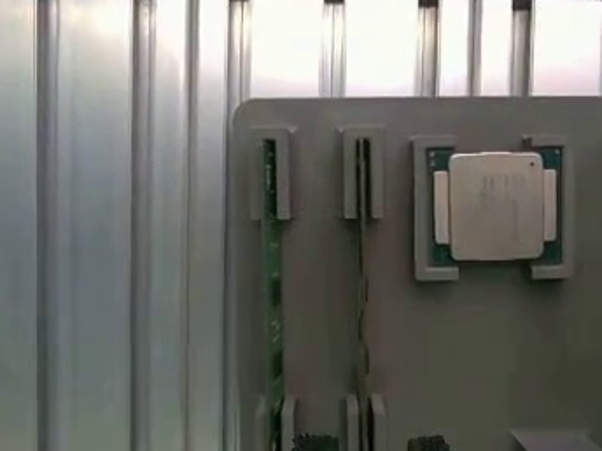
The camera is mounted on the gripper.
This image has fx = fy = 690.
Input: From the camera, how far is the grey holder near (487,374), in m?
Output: about 0.286 m
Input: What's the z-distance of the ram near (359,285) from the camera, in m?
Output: about 0.282 m
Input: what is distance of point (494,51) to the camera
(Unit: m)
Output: about 0.291 m
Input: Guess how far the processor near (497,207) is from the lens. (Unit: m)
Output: about 0.270 m
